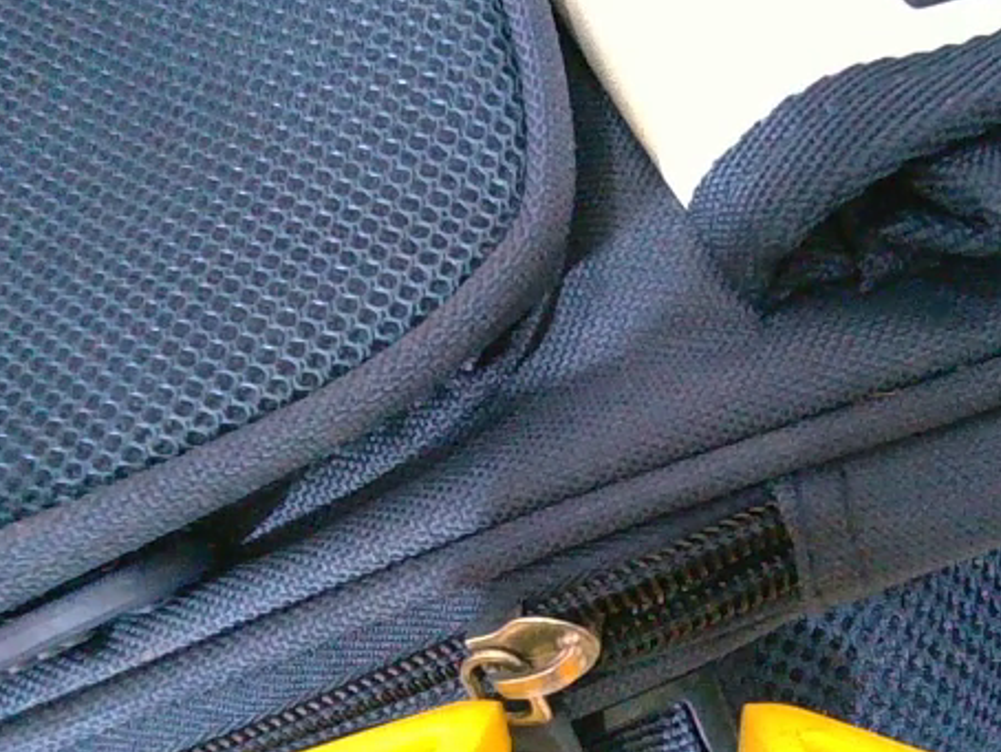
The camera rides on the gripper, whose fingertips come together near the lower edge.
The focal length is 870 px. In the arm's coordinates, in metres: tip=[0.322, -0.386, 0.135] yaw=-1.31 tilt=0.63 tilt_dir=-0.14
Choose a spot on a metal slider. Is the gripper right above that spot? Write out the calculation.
Metal slider: pixel (532, 660)
Where the gripper would land: (618, 737)
Offset right in the picture ~ -0.012 m
Offset up in the picture ~ 0.010 m
Picture right, in the arm's axes = (cos(yaw), sin(yaw)) = (cos(-1.31), sin(-1.31)) = (0.258, -0.966)
Picture up, in the arm's axes = (-sin(yaw), cos(yaw)) = (0.966, 0.258)
Move = offset right * picture right + offset up * picture up = -0.012 * (0.258, -0.966) + 0.010 * (0.966, 0.258) = (0.007, 0.014) m
New position = tip + move = (0.322, -0.386) + (0.007, 0.014) = (0.329, -0.372) m
Length of the move = sqrt(0.007**2 + 0.014**2) = 0.016 m
Lined up (within 0.02 m)? 0.016 < 0.02, so yes
